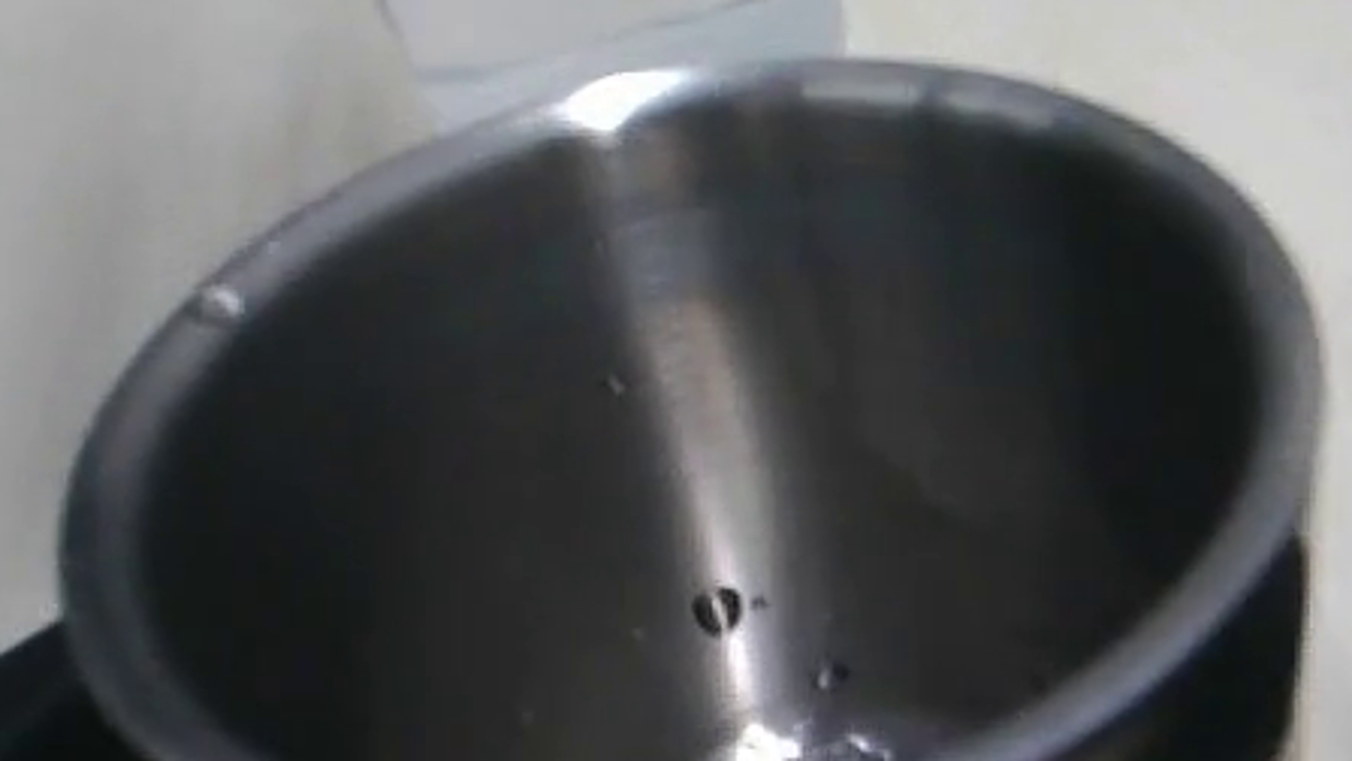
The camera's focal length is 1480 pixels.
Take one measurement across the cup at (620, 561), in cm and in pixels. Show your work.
Real size ≈ 6.6 cm
Endpoints: (61, 561), (1308, 561)
Apparent size = 1308 − 61 = 1247 px
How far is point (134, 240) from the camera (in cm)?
28.3
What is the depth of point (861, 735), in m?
0.143
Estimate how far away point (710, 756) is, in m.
0.144
